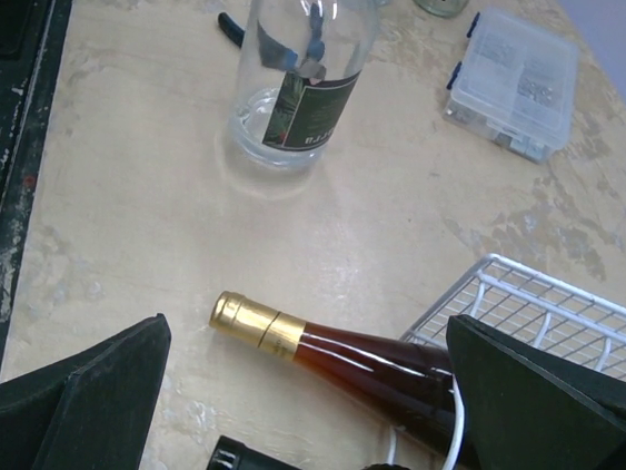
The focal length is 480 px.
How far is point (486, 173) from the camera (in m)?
0.520
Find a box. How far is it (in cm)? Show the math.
Location: (512, 101)
Edge pixels: (462, 61), (573, 110)
Apparent span = sqrt((573 - 462)**2 + (110 - 61)**2) = 121 px
Actual span ~ 13.7 cm
Distance from the camera = focal length * actual span / apparent span = 480 * 13.7 / 121 = 54.3 cm
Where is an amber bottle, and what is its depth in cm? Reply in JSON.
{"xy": [390, 372], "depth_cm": 31.2}
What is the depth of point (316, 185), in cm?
46.0
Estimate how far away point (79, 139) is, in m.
0.429
